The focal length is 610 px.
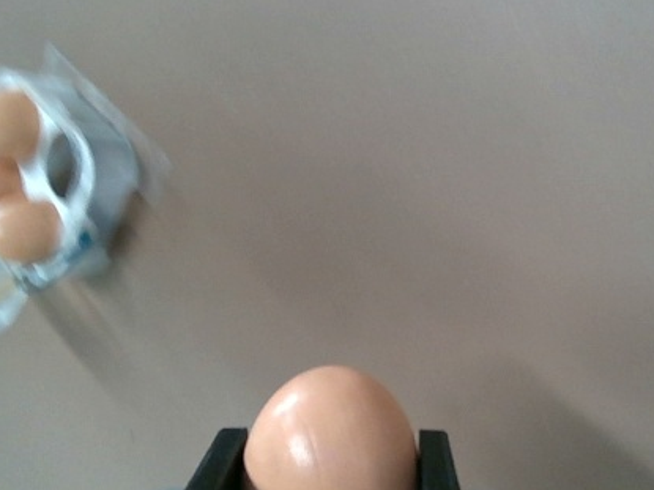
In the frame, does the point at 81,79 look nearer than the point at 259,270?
No

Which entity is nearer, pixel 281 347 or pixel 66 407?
pixel 281 347

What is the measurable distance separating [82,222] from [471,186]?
0.722 feet

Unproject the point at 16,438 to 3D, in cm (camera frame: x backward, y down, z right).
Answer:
(-46.9, 14.4, -22.9)

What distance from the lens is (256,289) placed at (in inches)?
12.42

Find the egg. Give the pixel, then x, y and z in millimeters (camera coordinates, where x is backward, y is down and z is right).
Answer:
(333,473), at (-139, 52, 2)

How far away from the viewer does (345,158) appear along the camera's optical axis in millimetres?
276

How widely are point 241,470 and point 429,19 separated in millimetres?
186

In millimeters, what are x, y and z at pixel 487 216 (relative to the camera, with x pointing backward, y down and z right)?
(-240, -11, 64)

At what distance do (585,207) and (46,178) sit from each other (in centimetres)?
28.7

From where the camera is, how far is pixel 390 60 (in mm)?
259

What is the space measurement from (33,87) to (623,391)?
0.345 metres

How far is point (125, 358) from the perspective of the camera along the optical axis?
1.258 feet

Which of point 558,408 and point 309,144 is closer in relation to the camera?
point 558,408

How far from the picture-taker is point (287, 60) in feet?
0.951

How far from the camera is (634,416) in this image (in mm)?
214

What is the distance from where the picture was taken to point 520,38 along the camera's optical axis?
22.5cm

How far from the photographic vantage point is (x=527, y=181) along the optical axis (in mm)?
229
